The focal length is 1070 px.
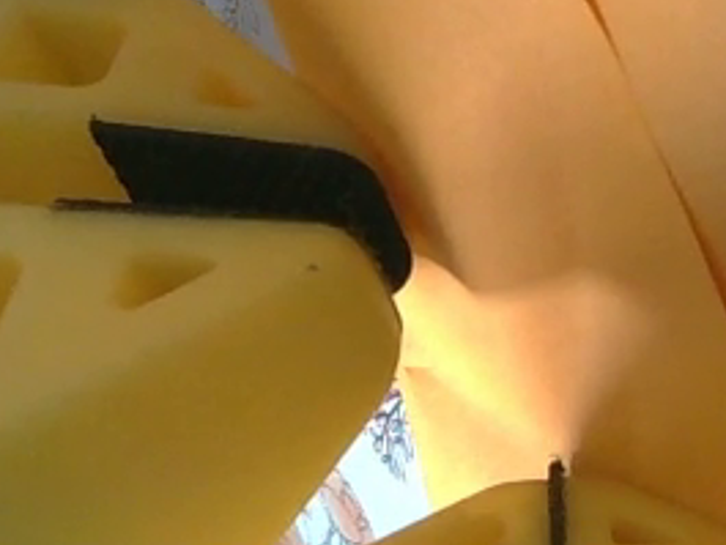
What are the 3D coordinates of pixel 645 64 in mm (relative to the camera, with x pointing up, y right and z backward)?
(12, 17, -62)

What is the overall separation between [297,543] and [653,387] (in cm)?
14.9

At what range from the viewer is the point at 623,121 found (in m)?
0.07

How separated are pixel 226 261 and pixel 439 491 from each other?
4.9cm

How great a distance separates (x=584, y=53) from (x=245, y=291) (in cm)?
2.8

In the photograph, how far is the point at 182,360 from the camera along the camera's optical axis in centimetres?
7.2

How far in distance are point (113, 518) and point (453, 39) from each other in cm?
3.8

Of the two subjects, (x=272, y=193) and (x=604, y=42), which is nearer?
(x=604, y=42)

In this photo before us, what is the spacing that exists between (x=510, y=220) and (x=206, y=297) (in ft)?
0.07

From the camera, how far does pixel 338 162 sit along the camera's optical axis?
0.09m

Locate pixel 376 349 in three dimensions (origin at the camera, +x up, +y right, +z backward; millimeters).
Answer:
(-6, 1, -83)

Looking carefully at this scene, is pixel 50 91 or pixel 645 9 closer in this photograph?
pixel 645 9

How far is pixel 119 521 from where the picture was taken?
73mm

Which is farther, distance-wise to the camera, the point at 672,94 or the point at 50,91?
the point at 50,91

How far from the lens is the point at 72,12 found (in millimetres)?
95

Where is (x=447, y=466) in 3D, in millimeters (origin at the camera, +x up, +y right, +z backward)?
(-19, 9, -110)

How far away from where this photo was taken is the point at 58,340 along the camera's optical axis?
7.1cm

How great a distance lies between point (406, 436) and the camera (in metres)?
0.14

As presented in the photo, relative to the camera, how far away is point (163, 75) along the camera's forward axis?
9.0cm

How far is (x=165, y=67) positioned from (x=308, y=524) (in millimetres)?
126

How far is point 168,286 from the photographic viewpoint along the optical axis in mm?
77
